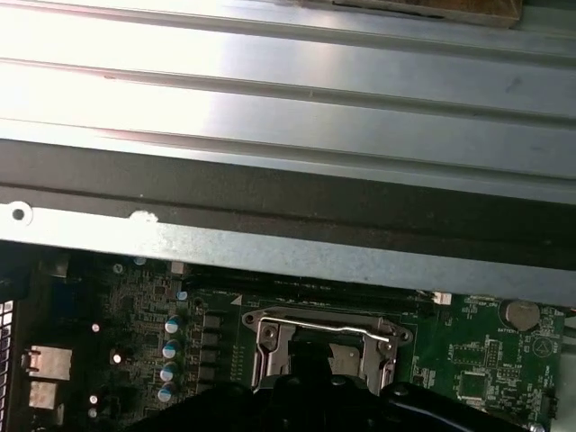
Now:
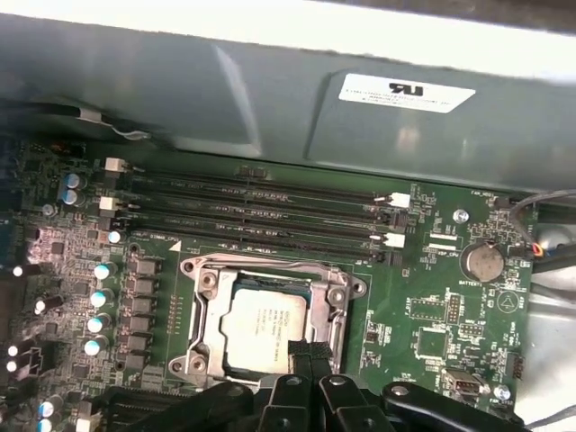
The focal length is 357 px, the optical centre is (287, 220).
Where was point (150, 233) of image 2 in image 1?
[213, 289]
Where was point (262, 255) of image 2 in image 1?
[317, 307]
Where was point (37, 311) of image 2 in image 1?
[112, 362]
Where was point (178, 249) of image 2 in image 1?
[239, 303]
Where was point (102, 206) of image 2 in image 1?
[173, 270]
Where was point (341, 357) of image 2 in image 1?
hidden
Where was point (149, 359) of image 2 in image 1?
hidden
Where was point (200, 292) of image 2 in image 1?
[261, 344]
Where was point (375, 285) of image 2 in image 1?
[420, 333]
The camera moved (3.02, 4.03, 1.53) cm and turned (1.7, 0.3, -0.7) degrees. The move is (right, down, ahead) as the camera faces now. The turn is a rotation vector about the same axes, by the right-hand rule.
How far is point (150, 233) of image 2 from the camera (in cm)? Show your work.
Match in image 1: (213, 289)
Lens distortion: small
With the camera's turn undone = (213, 289) rotated by (-1.7, -0.3, 0.7) degrees = (210, 299)
Parallax in y = 299 - 233 = 66 px
Pixels from centre = 299 - 220 = 79 px
Depth = (focal length * move down - pixels from centre * move ahead) / parallax = (357 * 4.03 - 79 * 1.53) / 66 = (1438.71 - 120.87) / 66 = 1317.84 / 66 = 20.0 cm
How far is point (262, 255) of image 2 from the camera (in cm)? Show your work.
Match in image 1: (317, 307)
Lens distortion: small
With the camera's turn undone = (317, 307) rotated by (-1.7, -0.3, 0.7) degrees = (314, 319)
Parallax in y = 319 - 255 = 64 px
Pixels from centre = 319 - 220 = 99 px
Depth = (focal length * move down - pixels from centre * move ahead) / parallax = (357 * 4.03 - 99 * 1.53) / 64 = (1438.71 - 151.47) / 64 = 1287.24 / 64 = 20.1 cm
